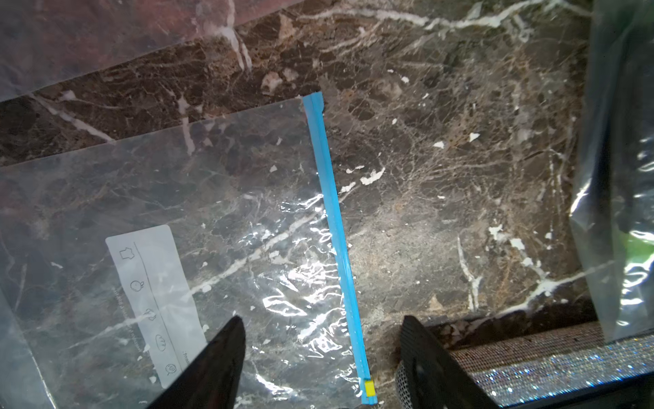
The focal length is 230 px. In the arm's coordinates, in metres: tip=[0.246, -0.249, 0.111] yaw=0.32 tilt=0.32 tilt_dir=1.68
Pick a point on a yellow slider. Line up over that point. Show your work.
Yellow slider: pixel (368, 387)
Going straight down, the gripper lands at: (313, 243)
Gap right in the picture ≈ 0.052 m
Gap up in the picture ≈ -0.138 m
Picture right, in the arm's axes = (cos(yaw), sin(yaw)) = (cos(0.32), sin(0.32)) = (0.949, 0.315)
Picture up, in the arm's axes = (-sin(yaw), cos(yaw)) = (-0.315, 0.949)
Move = gap right × picture right + gap up × picture up = 0.052 × (0.949, 0.315) + (-0.138) × (-0.315, 0.949) = (0.093, -0.115) m
Goal = tip + move = (0.246, -0.249) + (0.093, -0.115) = (0.339, -0.364) m
Distance to move = √(0.093² + (-0.115)²) = 0.148 m
Lined up to begin with (within 0.02 m)? 0.148 ≥ 0.02, so no
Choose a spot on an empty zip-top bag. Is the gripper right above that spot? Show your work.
Empty zip-top bag: pixel (212, 198)
Going straight down, the gripper lands at: (313, 243)
Gap right in the picture ≈ -0.079 m
Gap up in the picture ≈ 0.037 m
Picture right, in the arm's axes = (cos(yaw), sin(yaw)) = (cos(0.32), sin(0.32)) = (0.949, 0.315)
Picture up, in the arm's axes = (-sin(yaw), cos(yaw)) = (-0.315, 0.949)
Move = gap right × picture right + gap up × picture up = -0.079 × (0.949, 0.315) + 0.037 × (-0.315, 0.949) = (-0.087, 0.010) m
Goal = tip + move = (0.246, -0.249) + (-0.087, 0.010) = (0.159, -0.239) m
Distance to move = √((-0.087)² + 0.010²) = 0.088 m
Lined up (within 0.02 m)? 0.088 ≥ 0.02, so no
